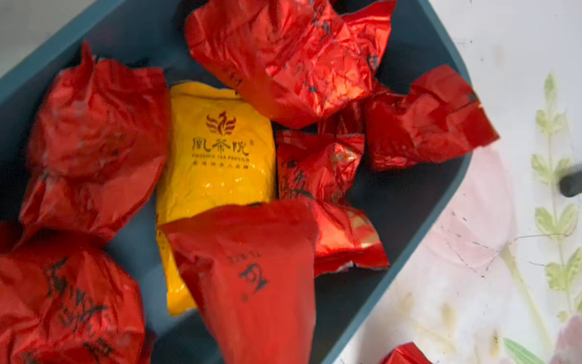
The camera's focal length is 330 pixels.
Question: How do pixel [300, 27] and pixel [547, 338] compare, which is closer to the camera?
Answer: Pixel [300, 27] is the nearer one.

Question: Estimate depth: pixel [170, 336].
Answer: About 7 inches from the camera.

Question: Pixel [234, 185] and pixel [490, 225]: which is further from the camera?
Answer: Pixel [490, 225] lies farther out.

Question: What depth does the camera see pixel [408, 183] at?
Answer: Maybe 8 inches.

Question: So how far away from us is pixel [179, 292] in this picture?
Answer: Depth: 6 inches.

